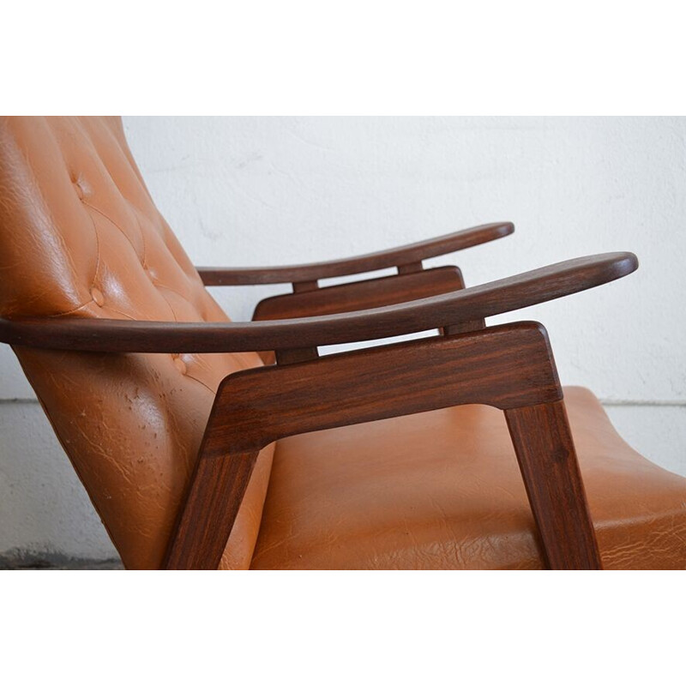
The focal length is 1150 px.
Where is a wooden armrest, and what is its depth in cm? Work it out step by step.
Position in the image: (357, 262)
Opposite edges: (205, 283), (514, 229)
Size in pixels = √((514 - 205)² + (283 - 229)²) = 314 px
Physical size ≈ 47.7 cm
Depth = focal length × physical size / size in pixels = 1150 × 47.7 / 314 = 174.7 cm
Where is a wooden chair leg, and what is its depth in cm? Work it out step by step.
Position in the image: (555, 484)
Opposite edges: (532, 406), (579, 568)
Size in pixels = √((579 - 532)² + (568 - 406)²) = 169 px
Physical size ≈ 16.0 cm
Depth = focal length × physical size / size in pixels = 1150 × 16.0 / 169 = 108.9 cm
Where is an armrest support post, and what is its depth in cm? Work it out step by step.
Position in the image: (394, 394)
Opposite edges: (205, 436), (558, 415)
Size in pixels = √((558 - 205)² + (436 - 415)²) = 354 px
Physical size ≈ 33.5 cm
Depth = focal length × physical size / size in pixels = 1150 × 33.5 / 354 = 108.8 cm
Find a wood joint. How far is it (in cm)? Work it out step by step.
Position in the image: (296, 355)
Opposite edges: (276, 358), (318, 352)
Size in pixels = √((318 - 276)² + (358 - 352)²) = 42 px
Physical size ≈ 4.0 cm
Depth = focal length × physical size / size in pixels = 1150 × 4.0 / 42 = 109.5 cm
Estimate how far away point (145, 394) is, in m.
1.143
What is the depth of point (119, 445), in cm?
111.6
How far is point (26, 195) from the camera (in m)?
1.086
